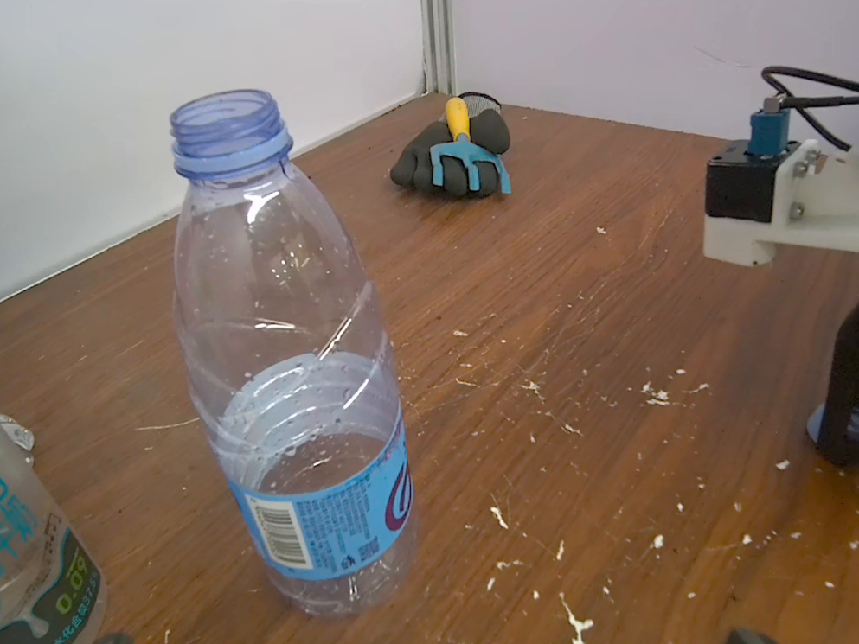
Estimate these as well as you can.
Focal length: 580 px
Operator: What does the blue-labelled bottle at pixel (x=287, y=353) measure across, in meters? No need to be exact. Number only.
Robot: 0.06
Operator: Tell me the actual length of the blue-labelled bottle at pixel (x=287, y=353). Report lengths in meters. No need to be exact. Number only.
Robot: 0.19
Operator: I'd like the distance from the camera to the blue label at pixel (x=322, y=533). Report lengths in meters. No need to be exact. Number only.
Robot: 0.21
